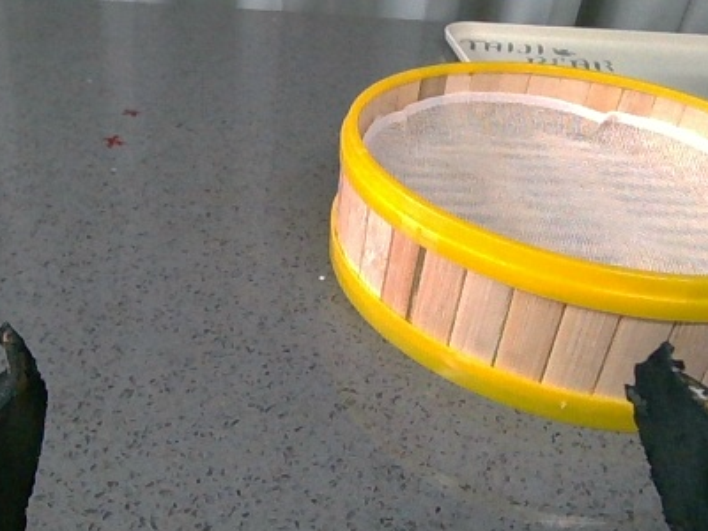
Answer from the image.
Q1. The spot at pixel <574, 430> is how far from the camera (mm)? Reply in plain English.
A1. I'd say 271 millimeters.

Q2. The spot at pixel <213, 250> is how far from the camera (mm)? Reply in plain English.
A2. I'd say 342 millimeters.

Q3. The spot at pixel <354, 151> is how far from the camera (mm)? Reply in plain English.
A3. I'd say 304 millimeters.

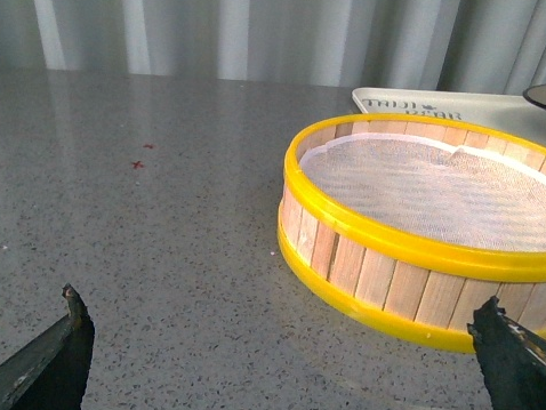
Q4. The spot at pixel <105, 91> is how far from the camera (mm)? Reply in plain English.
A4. I'd say 659 millimeters.

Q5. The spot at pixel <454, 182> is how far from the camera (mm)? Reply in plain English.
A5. I'd say 396 millimeters.

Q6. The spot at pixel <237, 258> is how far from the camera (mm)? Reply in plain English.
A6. I'd say 321 millimeters.

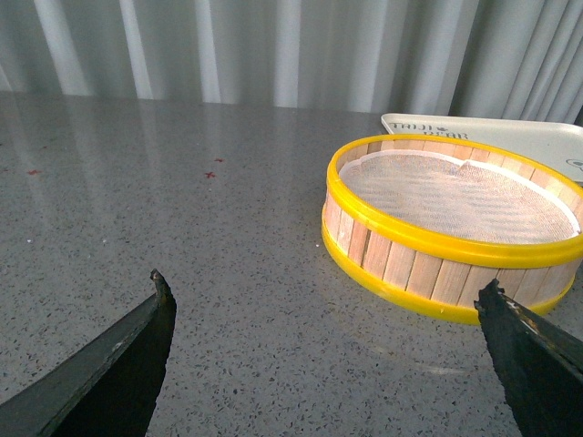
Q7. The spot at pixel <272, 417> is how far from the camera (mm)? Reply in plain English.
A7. I'd say 194 millimeters.

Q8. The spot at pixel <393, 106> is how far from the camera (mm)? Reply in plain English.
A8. I'd say 739 millimeters.

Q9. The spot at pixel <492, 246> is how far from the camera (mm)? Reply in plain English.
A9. I'd say 228 millimeters.

